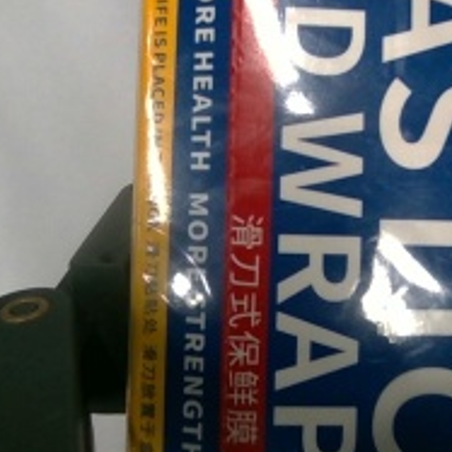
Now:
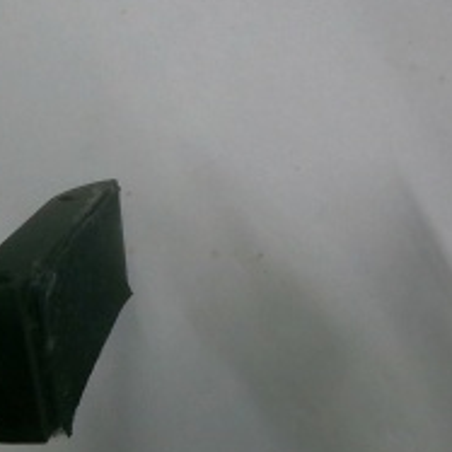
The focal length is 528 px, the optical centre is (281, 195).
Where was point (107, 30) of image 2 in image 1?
hidden
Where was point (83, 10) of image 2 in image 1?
hidden
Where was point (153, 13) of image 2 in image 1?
hidden
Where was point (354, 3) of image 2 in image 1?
hidden
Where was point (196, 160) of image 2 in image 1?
hidden
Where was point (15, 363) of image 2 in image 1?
on the gripper
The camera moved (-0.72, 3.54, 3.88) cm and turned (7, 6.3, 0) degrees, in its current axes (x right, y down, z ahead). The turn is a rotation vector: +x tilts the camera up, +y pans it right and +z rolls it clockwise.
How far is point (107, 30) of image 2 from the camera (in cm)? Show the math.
In image 1: hidden, so can't triangulate
Estimated depth ≈ 13.4 cm
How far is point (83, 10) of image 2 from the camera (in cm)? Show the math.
In image 1: hidden, so can't triangulate
Estimated depth ≈ 13.5 cm
